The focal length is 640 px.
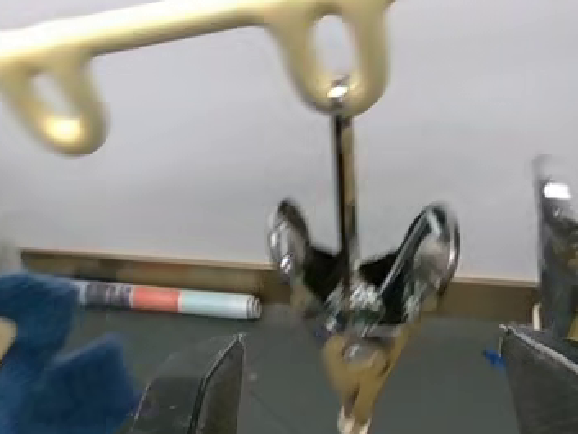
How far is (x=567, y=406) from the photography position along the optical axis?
7.8 centimetres

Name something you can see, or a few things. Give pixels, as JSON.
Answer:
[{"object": "bare silver clip", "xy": [356, 311]}]

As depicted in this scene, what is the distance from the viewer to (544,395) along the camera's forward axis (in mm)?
85

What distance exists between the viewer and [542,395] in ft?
0.280

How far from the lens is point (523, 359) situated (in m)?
0.093
